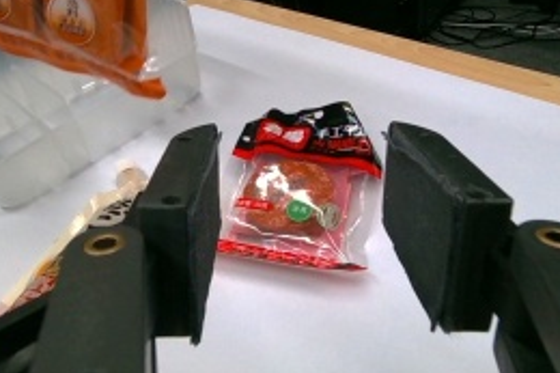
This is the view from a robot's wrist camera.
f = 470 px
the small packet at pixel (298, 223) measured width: 9.1 centimetres
